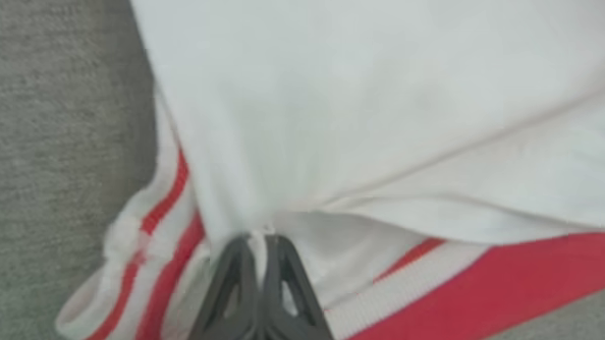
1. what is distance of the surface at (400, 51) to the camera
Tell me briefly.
Approximately 0.119 meters.
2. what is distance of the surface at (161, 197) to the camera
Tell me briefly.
Approximately 0.097 meters.
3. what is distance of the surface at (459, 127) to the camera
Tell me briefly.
Approximately 0.123 meters.
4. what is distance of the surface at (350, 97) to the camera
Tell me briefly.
Approximately 0.114 meters.
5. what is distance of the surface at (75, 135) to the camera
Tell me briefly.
Approximately 0.096 meters.
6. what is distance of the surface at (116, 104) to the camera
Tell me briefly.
Approximately 0.100 meters.
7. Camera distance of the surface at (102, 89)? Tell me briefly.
Depth: 0.099 meters.
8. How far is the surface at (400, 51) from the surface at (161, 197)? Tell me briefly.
Around 0.063 meters.
